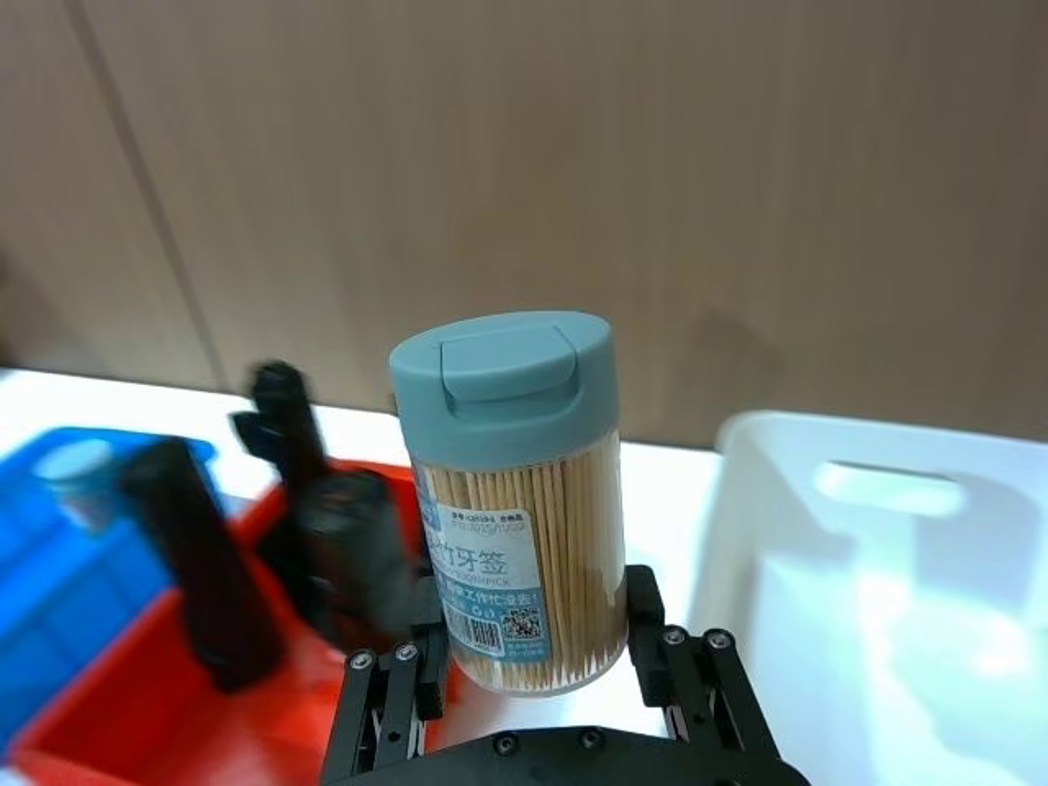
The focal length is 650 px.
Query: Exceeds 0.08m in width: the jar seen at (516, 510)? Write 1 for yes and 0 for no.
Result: 0
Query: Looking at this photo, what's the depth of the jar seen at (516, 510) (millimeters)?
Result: 125
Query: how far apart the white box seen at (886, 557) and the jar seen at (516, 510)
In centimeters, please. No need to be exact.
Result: 38
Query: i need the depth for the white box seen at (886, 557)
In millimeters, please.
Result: 413
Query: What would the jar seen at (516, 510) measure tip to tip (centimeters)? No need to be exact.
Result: 8
